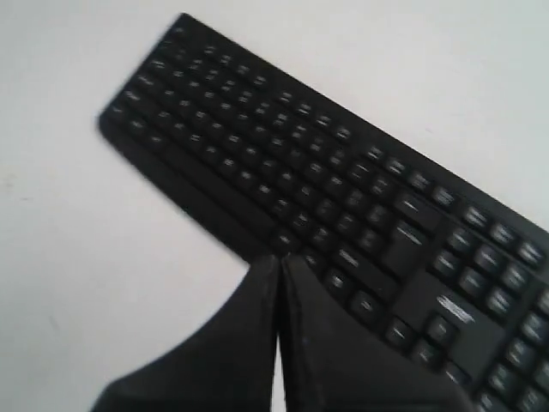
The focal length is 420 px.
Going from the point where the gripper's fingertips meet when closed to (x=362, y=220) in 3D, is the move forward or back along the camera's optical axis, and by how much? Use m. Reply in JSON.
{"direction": "forward", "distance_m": 0.189}

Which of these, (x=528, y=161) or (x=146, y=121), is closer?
(x=528, y=161)

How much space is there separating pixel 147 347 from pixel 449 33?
1.178ft

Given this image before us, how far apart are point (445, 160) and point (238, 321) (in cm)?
29.5

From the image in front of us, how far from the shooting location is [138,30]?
16.59 inches

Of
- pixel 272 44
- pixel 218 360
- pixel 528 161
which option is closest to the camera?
pixel 218 360

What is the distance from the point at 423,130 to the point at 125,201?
0.258 metres

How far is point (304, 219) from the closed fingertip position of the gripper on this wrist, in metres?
0.199

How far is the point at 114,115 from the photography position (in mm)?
376

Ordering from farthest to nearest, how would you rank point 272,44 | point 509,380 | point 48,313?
point 272,44 → point 48,313 → point 509,380

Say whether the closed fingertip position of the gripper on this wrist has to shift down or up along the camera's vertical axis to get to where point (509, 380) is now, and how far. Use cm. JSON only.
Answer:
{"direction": "down", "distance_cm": 8.5}

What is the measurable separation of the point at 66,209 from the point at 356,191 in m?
0.254

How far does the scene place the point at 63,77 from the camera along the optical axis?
0.420 metres

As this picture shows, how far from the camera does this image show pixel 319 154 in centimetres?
32.8

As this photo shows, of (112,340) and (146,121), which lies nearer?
(112,340)

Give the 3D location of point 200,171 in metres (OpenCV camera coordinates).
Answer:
(-0.060, -0.014, 0.343)

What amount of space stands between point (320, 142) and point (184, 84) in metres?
0.132

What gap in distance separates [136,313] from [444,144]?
0.280 meters

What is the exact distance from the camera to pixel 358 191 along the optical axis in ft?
1.037

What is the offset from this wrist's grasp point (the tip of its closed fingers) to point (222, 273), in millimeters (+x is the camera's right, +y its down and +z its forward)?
(-42, 34, 215)

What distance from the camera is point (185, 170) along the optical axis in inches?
13.66

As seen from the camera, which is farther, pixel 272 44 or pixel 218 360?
pixel 272 44

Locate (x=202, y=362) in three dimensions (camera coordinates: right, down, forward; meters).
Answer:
(-0.010, 0.026, 0.063)

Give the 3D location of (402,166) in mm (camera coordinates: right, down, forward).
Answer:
(96, -17, 315)

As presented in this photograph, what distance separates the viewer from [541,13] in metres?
0.360

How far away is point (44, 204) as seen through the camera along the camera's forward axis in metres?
0.383

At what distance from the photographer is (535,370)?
26.3 centimetres
